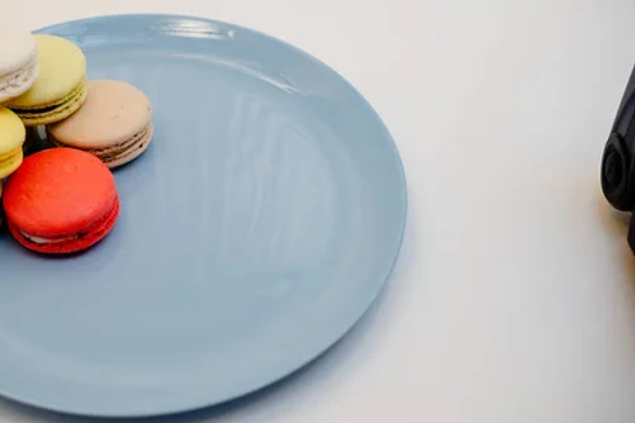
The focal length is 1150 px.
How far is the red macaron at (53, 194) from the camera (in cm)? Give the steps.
Opposite edges: (2, 201), (120, 201)
Real size ≈ 4.7 cm
Size in pixels = 120 - 2 = 118 px
Distance from the camera = focal length × real size / size in pixels = 1150 × 4.7 / 118 = 45.8 cm
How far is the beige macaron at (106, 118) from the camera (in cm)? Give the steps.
Opposite edges: (132, 85), (75, 148)
Real size ≈ 3.7 cm
Size in pixels = √((132 - 75)² + (148 - 85)²) = 85 px
Distance from the camera = focal length × real size / size in pixels = 1150 × 3.7 / 85 = 50.1 cm
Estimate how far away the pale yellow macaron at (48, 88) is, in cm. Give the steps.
Opposite edges: (46, 34), (46, 125)
Real size ≈ 3.8 cm
Size in pixels = 125 - 34 = 91 px
Distance from the camera = focal length × real size / size in pixels = 1150 × 3.8 / 91 = 48.0 cm
